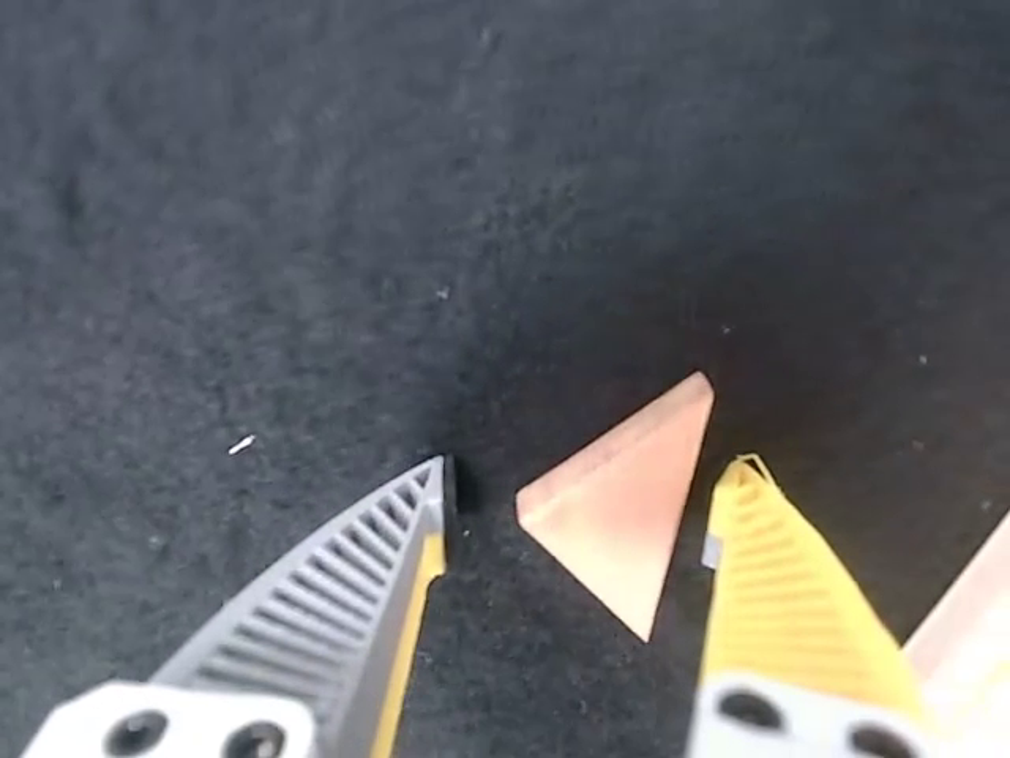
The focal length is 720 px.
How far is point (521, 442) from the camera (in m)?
0.107
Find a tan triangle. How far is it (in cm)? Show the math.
Location: (619, 502)
Edges: (547, 472), (682, 509)
Apparent span = sqrt((682 - 547)^2 + (509 - 472)^2) = 140 px
True span: about 2.2 cm
Distance from the camera = focal length * true span / apparent span = 720 * 2.2 / 140 = 11.3 cm
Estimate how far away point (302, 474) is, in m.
0.110
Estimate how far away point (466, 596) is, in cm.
12.1
